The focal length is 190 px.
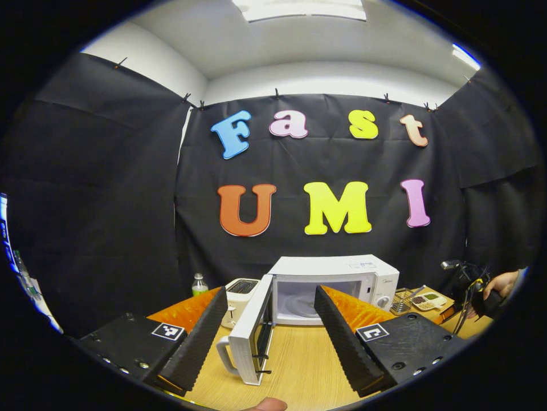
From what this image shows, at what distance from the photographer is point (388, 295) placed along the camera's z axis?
0.398 m

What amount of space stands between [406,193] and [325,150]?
528 millimetres

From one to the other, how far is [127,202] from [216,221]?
49.8 cm

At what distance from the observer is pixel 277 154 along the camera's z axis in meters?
0.971

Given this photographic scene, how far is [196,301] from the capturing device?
0.110 metres

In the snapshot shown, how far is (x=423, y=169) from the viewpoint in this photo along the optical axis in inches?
30.75

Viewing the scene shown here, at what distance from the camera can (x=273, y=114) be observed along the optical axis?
101.8cm

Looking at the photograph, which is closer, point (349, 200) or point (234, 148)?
point (349, 200)

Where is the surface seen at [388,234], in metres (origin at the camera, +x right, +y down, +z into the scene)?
(0.583, 0.164, 0.784)

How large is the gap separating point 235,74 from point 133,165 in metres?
1.893

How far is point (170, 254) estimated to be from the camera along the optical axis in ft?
2.875

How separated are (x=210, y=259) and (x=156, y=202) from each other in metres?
0.462

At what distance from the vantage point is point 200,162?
101.8 centimetres

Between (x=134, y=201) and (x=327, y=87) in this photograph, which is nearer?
(x=134, y=201)

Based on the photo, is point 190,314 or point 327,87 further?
point 327,87

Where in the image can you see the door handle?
(225,354)

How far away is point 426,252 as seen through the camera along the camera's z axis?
0.720 meters

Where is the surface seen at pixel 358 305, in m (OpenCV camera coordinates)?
(0.060, 0.080, 0.100)
